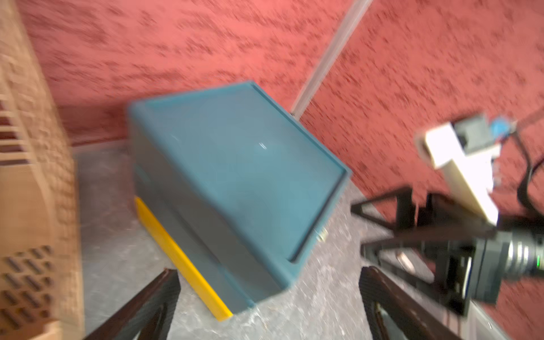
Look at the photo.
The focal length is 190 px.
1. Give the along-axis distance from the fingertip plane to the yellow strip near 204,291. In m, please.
0.099 meters ahead.
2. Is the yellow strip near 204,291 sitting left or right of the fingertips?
I'm going with left.
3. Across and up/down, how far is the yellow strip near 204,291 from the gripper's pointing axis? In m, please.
Go 0.088 meters to the left and 0.168 meters down.
